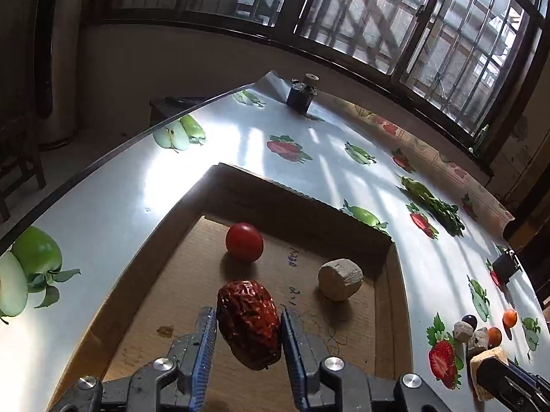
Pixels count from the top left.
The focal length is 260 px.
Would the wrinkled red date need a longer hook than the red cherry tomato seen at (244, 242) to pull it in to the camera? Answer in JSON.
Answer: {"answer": "no"}
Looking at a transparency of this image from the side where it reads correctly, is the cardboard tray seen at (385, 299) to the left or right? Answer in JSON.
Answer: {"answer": "right"}
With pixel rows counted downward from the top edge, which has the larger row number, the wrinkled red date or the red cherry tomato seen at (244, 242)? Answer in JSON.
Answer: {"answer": "the wrinkled red date"}
